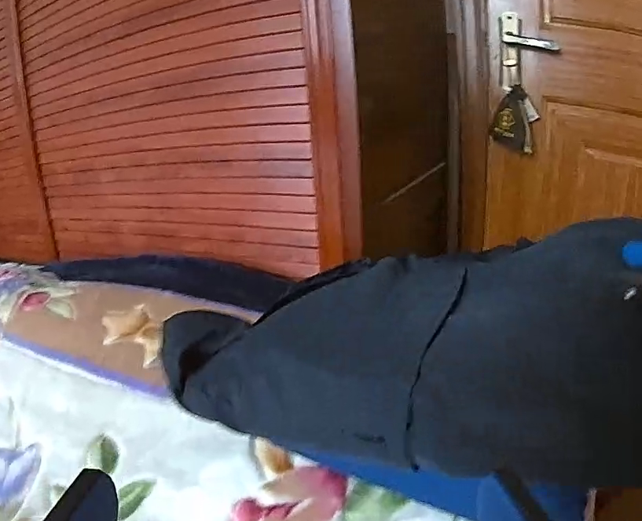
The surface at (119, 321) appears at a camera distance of 56.8 centimetres.
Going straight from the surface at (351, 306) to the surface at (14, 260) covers 106.9 centimetres.
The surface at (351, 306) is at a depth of 34.8 centimetres.
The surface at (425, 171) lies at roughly 82.6 centimetres from the camera.
